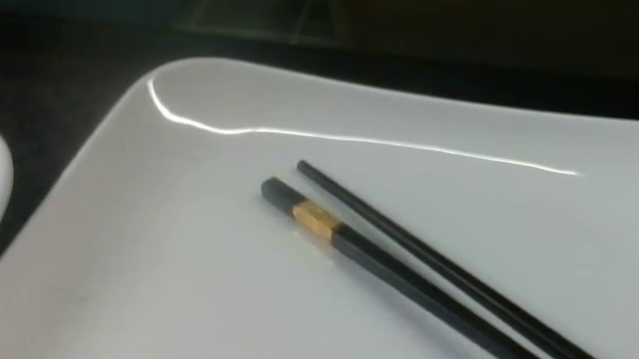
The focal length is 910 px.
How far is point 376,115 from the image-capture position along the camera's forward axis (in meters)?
0.35

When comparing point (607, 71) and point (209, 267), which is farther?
point (607, 71)

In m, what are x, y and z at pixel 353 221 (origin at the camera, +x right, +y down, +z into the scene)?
(0.012, 0.015, 0.322)

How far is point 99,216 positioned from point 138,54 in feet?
0.38

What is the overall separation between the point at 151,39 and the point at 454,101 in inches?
5.62

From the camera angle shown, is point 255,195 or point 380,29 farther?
point 380,29

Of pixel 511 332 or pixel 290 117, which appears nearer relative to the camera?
pixel 511 332

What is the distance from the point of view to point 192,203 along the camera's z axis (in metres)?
0.33

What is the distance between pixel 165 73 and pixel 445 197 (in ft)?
0.37

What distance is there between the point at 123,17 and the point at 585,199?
22.6 cm

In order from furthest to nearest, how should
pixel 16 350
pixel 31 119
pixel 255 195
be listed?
1. pixel 31 119
2. pixel 255 195
3. pixel 16 350

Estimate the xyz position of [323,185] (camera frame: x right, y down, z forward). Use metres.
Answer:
(0.001, 0.002, 0.331)

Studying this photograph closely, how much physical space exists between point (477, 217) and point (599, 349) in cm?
6.8

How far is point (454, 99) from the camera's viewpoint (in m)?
0.38

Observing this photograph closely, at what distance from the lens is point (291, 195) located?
32.5 cm

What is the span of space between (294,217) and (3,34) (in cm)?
17.6

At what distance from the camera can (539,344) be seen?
0.27 metres

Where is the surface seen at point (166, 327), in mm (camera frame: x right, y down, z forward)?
(-46, 45, 287)

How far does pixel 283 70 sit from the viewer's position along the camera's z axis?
0.36 m

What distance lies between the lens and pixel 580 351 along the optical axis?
269 millimetres

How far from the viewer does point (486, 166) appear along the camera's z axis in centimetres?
33.7

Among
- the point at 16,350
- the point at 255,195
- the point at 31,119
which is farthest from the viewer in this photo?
the point at 31,119

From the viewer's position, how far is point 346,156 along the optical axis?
0.34 meters
